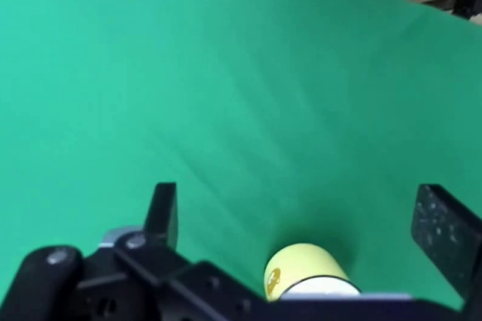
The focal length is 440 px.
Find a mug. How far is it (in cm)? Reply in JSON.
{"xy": [303, 265], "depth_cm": 43.8}
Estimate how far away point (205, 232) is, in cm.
49.4
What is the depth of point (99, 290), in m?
0.111
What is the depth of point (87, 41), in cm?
44.2
